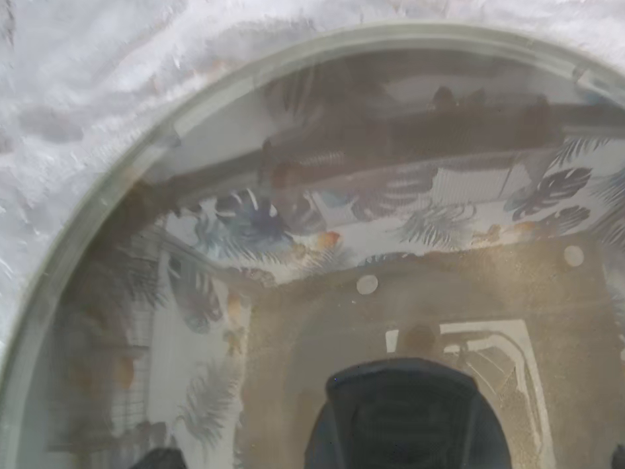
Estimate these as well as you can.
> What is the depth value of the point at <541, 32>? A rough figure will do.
About 10 inches.
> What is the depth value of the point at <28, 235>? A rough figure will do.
About 12 inches.
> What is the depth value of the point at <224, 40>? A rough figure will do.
About 12 inches.
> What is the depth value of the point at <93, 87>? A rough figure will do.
About 13 inches.
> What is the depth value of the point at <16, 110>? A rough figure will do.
About 13 inches.
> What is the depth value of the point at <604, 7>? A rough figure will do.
About 10 inches.
